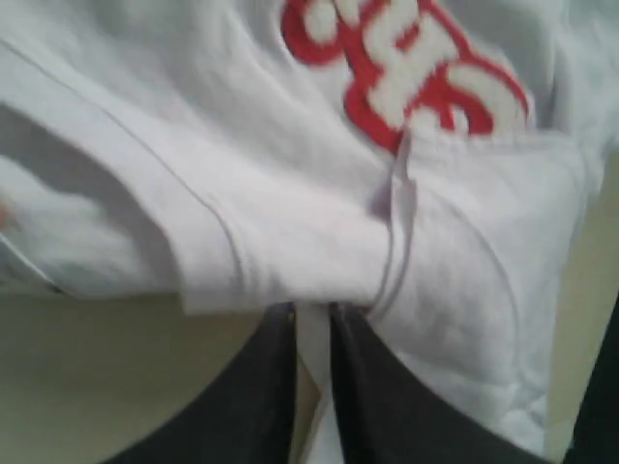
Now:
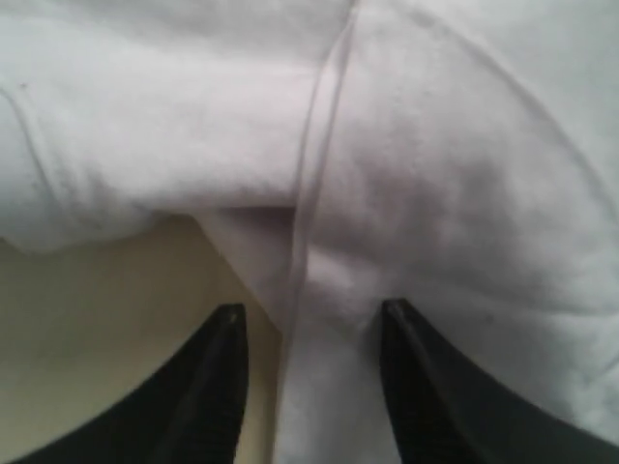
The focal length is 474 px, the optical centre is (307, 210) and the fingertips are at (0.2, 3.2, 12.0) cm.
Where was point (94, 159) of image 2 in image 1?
[275, 263]
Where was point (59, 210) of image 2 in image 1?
[242, 295]
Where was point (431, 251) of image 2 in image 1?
[439, 345]
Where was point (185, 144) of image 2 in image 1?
[326, 259]
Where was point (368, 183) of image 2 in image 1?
[419, 301]
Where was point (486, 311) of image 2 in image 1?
[458, 384]
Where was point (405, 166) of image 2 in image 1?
[441, 295]
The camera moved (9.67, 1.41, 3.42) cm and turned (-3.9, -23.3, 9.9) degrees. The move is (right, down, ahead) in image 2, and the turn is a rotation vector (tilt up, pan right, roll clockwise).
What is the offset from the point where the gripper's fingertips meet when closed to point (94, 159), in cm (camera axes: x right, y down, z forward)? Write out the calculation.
Same point in image 1: (275, 263)
Lens distortion: small
Without the rotation = (275, 263) rotated by (3.9, 23.3, -9.9) degrees = (481, 220)
Parallax in x = 481 - 94 = 387 px
Pixels from centre = 481 - 307 = 174 px
Depth = (focal length * move right - pixels from centre * move ahead) / parallax = (474 * 9.67 - 174 * 3.42) / 387 = (4583.58 - 595.08) / 387 = 3988.5 / 387 = 10.3 cm
Right of the camera = (x - centre x) * depth / focal length = (94 - 307) * 10.3 / 474 = -4.6 cm
Down from the camera = (y - centre y) * depth / focal length = (159 - 210) * 10.3 / 474 = -1.1 cm
From the fingertips = (right, down, depth) - fingertips = (-4.6, -1.1, 10.3) - (0.2, 3.2, 12.0) = (-4.8, -4.3, -1.7) cm
Would the fingertips close on that exact spot? no
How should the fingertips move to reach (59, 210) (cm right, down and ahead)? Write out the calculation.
Same point in image 1: (242, 295)
Lens distortion: small
Without the rotation = (242, 295) rotated by (3.9, 23.3, -9.9) degrees = (451, 257)
Parallax in x = 451 - 59 = 392 px
Pixels from centre = 451 - 307 = 144 px
Depth = (focal length * move right - pixels from centre * move ahead) / parallax = (474 * 9.67 - 144 * 3.42) / 392 = (4583.58 - 492.48) / 392 = 4091.1 / 392 = 10.4 cm
Right of the camera = (x - centre x) * depth / focal length = (59 - 307) * 10.4 / 474 = -5.4 cm
Down from the camera = (y - centre y) * depth / focal length = (210 - 210) * 10.4 / 474 = 0.0 cm
From the fingertips = (right, down, depth) - fingertips = (-5.4, 0.0, 10.4) - (0.2, 3.2, 12.0) = (-5.6, -3.2, -1.6) cm
Would the fingertips close on that exact spot? no
